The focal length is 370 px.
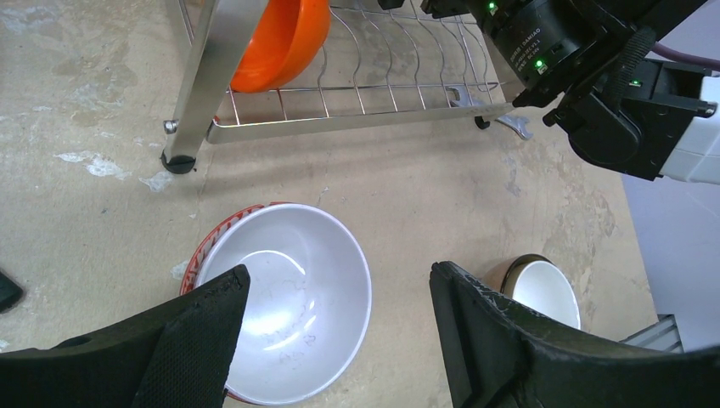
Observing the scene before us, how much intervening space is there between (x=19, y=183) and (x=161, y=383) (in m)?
0.23

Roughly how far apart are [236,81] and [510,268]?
298 mm

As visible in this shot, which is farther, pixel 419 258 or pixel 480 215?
pixel 480 215

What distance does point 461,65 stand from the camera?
0.50 metres

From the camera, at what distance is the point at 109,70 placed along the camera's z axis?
0.27 metres

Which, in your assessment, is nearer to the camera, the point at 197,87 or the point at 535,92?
the point at 197,87

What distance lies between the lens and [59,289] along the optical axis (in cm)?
22.5

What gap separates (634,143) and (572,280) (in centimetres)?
35.6

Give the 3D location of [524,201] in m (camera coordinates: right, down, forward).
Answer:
(0.223, -0.008, 0.511)

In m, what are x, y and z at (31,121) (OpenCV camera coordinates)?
(-0.217, -0.056, 0.235)

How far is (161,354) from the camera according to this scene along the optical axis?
0.08 m

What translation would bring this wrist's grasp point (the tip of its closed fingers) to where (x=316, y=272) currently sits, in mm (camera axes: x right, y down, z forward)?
(-27, 21, 109)

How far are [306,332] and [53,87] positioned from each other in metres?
0.24

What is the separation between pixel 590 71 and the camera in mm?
241

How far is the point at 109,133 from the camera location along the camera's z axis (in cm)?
25.7

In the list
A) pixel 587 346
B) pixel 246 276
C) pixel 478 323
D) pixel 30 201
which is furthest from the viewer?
pixel 30 201

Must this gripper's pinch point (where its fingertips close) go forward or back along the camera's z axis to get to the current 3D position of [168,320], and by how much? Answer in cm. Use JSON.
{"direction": "back", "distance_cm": 6.1}

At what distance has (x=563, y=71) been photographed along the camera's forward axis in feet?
0.82

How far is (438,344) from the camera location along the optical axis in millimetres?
375

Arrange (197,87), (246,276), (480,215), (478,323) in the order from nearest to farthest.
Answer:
(478,323) < (246,276) < (197,87) < (480,215)

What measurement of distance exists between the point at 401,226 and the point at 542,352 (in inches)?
12.45

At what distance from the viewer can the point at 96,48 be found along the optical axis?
264 millimetres

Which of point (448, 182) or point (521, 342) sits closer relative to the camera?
point (521, 342)

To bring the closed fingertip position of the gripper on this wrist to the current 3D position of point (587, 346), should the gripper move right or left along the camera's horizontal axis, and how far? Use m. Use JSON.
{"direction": "right", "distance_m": 0.048}

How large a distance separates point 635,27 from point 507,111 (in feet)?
0.94

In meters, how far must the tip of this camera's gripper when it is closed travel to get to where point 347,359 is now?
0.10

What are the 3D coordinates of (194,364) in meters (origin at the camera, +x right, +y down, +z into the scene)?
(-0.046, 0.042, 0.097)
